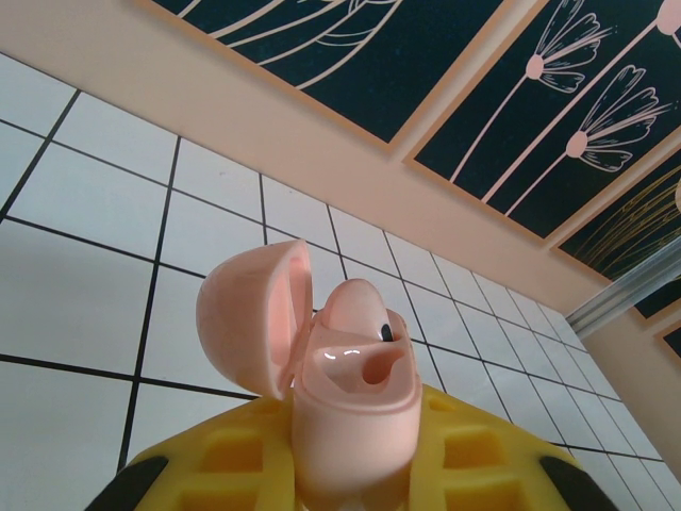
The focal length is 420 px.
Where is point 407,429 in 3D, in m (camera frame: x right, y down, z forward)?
(0.011, 0.027, 0.065)

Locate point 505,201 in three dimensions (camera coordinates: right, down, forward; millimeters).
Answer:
(249, -83, 623)

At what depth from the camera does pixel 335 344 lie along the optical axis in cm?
7.8

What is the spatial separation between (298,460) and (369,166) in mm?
495

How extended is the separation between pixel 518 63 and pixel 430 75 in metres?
0.10

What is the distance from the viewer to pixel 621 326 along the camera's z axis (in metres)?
0.83

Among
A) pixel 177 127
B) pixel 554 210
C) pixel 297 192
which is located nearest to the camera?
pixel 177 127

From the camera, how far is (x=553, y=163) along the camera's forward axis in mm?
587

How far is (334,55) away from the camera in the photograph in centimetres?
43.5

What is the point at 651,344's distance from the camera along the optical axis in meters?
0.78

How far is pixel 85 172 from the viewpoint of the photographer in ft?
1.12

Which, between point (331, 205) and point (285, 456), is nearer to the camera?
point (285, 456)

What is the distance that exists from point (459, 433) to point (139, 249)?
0.31 meters

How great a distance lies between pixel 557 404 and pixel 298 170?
1.529 feet

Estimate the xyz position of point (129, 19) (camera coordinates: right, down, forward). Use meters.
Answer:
(-0.191, -0.218, 0.381)

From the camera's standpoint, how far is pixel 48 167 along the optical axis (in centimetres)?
32.2

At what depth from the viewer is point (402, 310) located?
49.3 cm

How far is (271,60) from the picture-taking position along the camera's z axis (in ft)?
1.40

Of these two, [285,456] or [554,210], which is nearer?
[285,456]

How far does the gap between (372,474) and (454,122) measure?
1.678 feet

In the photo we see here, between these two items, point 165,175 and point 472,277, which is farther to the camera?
point 472,277

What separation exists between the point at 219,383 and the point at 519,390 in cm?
40.7

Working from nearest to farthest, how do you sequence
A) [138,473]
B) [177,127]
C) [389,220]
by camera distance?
[138,473], [177,127], [389,220]
